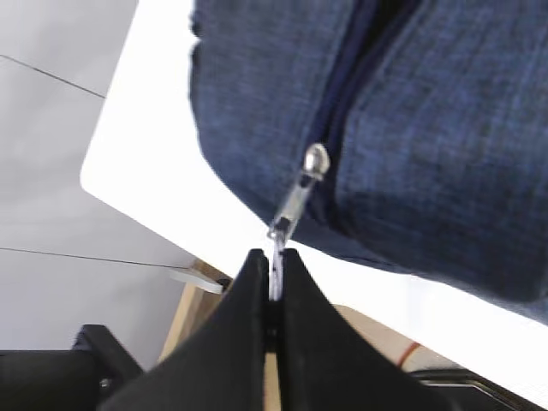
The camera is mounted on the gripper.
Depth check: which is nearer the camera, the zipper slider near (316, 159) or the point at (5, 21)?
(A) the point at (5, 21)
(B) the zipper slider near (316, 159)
B
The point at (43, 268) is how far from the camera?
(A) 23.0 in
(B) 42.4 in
B
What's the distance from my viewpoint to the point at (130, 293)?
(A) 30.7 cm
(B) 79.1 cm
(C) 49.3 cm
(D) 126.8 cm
D
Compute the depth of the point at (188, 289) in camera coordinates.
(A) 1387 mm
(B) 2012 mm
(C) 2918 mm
A
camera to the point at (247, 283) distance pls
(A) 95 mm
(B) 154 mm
A
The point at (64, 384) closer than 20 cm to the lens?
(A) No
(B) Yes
A
